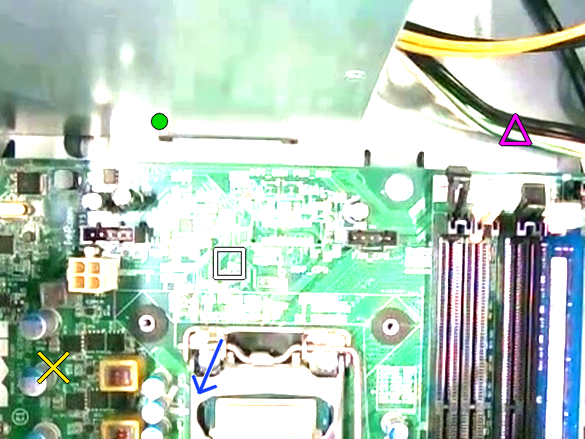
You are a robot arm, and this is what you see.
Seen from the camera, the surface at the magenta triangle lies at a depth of 16.8 cm.
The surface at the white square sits 17.4 cm from the camera.
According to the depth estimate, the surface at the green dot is 15.8 cm from the camera.
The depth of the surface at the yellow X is 17.4 cm.
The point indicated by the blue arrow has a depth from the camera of 16.6 cm.
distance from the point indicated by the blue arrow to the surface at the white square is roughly 3.9 cm
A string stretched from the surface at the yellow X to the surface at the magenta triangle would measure 15.8 cm.
